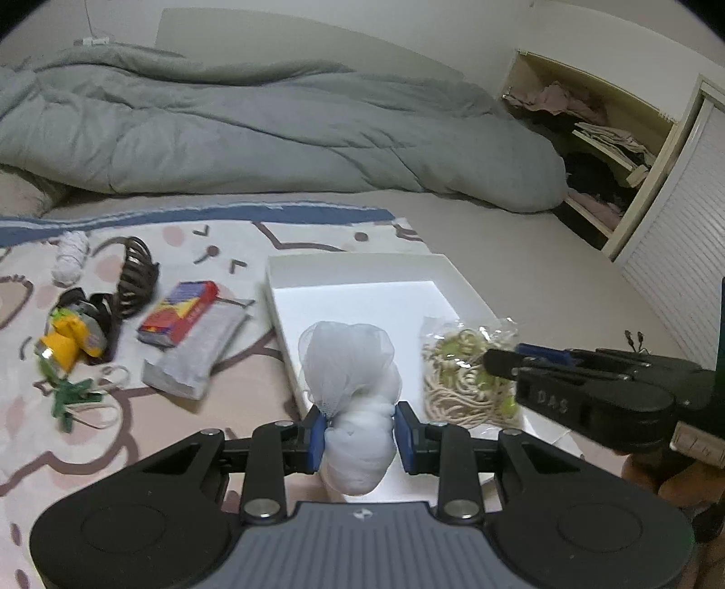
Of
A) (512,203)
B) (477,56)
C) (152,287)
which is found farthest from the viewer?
(477,56)

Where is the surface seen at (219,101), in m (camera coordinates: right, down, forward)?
(-0.304, -0.489, 0.553)

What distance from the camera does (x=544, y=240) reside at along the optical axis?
0.887 meters

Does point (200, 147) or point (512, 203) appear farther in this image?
point (512, 203)

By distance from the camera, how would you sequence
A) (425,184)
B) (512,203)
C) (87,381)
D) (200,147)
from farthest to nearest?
(512,203), (425,184), (200,147), (87,381)

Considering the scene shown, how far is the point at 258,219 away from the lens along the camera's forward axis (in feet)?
1.626

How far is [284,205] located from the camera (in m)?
0.573

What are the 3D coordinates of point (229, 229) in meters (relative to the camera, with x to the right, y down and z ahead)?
(-0.192, -0.147, 0.451)

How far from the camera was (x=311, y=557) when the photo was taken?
0.048 meters

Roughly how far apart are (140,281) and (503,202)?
971 millimetres

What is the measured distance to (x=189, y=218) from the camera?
0.447 m

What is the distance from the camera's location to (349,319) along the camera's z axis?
0.418m

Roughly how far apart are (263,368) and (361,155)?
0.565 metres

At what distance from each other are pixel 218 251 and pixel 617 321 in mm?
913

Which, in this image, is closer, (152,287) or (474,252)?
(152,287)

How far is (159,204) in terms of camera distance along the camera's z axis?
505 mm

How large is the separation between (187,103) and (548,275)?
915 millimetres

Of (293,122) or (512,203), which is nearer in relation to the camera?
(293,122)

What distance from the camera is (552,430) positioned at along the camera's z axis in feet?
1.125

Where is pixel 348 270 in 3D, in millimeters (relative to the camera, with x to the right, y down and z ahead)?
(-18, -82, 452)

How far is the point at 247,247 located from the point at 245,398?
0.767ft

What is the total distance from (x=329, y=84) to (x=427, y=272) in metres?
0.709

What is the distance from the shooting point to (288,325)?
38.6 cm
